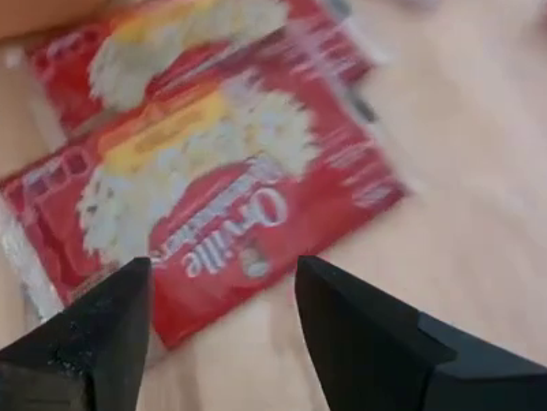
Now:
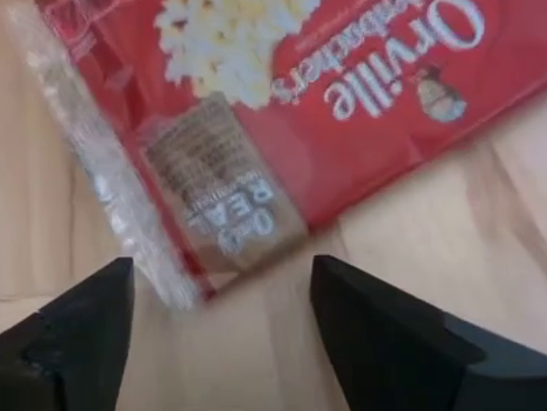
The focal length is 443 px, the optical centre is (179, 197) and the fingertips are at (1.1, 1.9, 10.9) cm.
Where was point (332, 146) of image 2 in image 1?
[184, 295]
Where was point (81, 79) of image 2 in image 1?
[28, 244]
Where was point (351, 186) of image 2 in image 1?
[194, 321]
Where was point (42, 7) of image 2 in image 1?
[1, 189]
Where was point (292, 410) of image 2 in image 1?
out of view
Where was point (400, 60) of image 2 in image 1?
[232, 235]
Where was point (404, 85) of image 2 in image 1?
[233, 252]
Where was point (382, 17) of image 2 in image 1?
[223, 203]
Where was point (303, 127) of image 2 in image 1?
[167, 283]
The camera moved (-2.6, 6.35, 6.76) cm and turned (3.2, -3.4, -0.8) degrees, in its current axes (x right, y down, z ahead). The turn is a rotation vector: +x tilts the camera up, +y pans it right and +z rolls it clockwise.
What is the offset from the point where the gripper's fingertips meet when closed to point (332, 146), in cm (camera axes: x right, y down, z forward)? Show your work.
Match in image 1: (184, 295)
Lens distortion: small
Corrected for the turn = (184, 295) rotated by (-3.2, 3.4, 0.8) degrees = (209, 322)
Disparity in y = 322 - 146 = 176 px
Pixels from centre = 322 - 197 = 125 px
Depth = (focal length * move down - pixels from centre * move ahead) / disparity = (443 * 6.35 - 125 * 6.76) / 176 = (2813.05 - 845) / 176 = 1968.05 / 176 = 11.2 cm
Right of the camera = (x - centre x) * depth / focal length = (332 - 179) * 11.2 / 443 = 3.9 cm
Down from the camera = (y - centre y) * depth / focal length = (146 - 197) * 11.2 / 443 = -1.3 cm
Offset = (right, down, depth) - fingertips = (3.9, -1.3, 11.2) - (1.1, 1.9, 10.9) = (2.8, -3.2, 0.3) cm
If I closed now, would that point be between the fingertips? no
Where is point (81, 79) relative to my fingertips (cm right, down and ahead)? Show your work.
Match in image 1: (28, 244)
Lens distortion: small
Corrected for the turn = (28, 244) rotated by (-3.2, 3.4, 0.8) degrees = (55, 266)
Disparity in y = 266 - 79 = 187 px
Pixels from centre = 266 - 197 = 69 px
Depth = (focal length * move down - pixels from centre * move ahead) / disparity = (443 * 6.35 - 69 * 6.76) / 187 = (2813.05 - 466.44) / 187 = 2346.61 / 187 = 12.5 cm
Right of the camera = (x - centre x) * depth / focal length = (81 - 179) * 12.5 / 443 = -2.8 cm
Down from the camera = (y - centre y) * depth / focal length = (79 - 197) * 12.5 / 443 = -3.3 cm
Offset = (right, down, depth) - fingertips = (-2.8, -3.3, 12.5) - (1.1, 1.9, 10.9) = (-3.9, -5.2, 1.6) cm
If I closed now, would that point be between the fingertips? no
